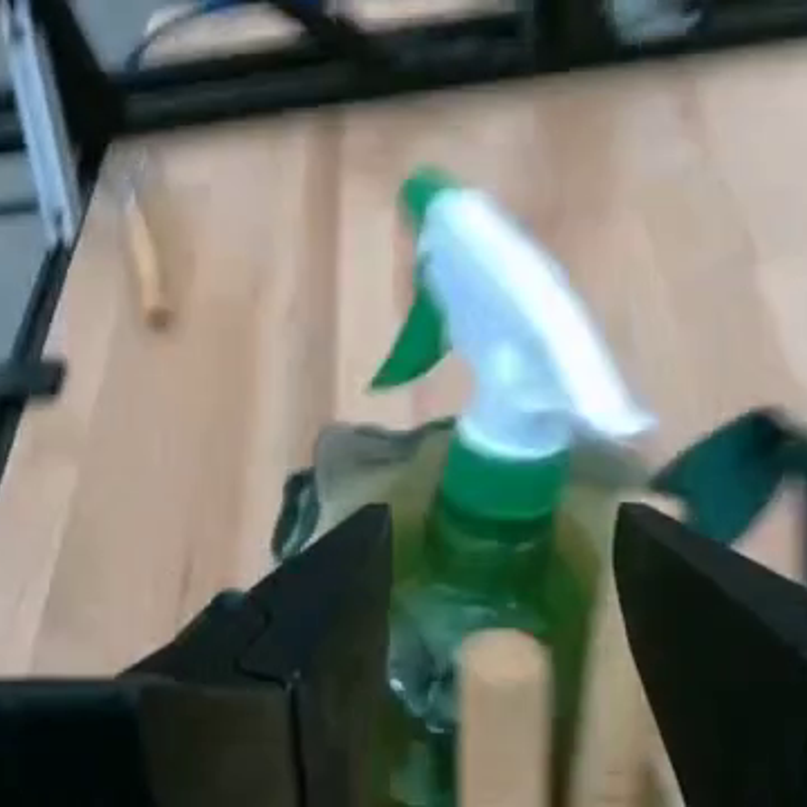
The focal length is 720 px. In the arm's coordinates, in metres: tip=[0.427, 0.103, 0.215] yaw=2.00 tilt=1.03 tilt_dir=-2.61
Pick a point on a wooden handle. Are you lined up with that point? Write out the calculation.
Wooden handle: pixel (492, 696)
Going straight down, the gripper lands at: (530, 670)
Offset right in the image ≈ -0.010 m
Offset up in the image ≈ -0.004 m
Image right, in the arm's axes = (cos(yaw), sin(yaw)) = (cos(2.00), sin(2.00)) = (-0.416, 0.909)
Image up, in the arm's axes = (-sin(yaw), cos(yaw)) = (-0.909, -0.416)
Move = offset right × image right + offset up × image up = -0.010 × (-0.416, 0.909) + (-0.004) × (-0.909, -0.416) = (0.008, -0.007) m
Target = tip + move = (0.427, 0.103) + (0.008, -0.007) = (0.435, 0.096) m
Distance to move = √(0.008² + (-0.007)²) = 0.011 m
Lined up (within 0.02 m)? 0.011 < 0.02, so yes
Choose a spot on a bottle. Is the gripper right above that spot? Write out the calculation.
Bottle: pixel (507, 384)
Going straight down, the gripper lands at: (530, 670)
Offset right in the image ≈ 0.001 m
Offset up in the image ≈ 0.057 m
Image right, in the arm's axes = (cos(yaw), sin(yaw)) = (cos(2.00), sin(2.00)) = (-0.416, 0.909)
Image up, in the arm's axes = (-sin(yaw), cos(yaw)) = (-0.909, -0.416)
Move = offset right × image right + offset up × image up = 0.001 × (-0.416, 0.909) + 0.057 × (-0.909, -0.416) = (-0.052, -0.023) m
Target = tip + move = (0.427, 0.103) + (-0.052, -0.023) = (0.375, 0.080) m
Distance to move = √((-0.052)² + (-0.023)²) = 0.057 m
Lined up (within 0.02 m)? 0.057 ≥ 0.02, so no
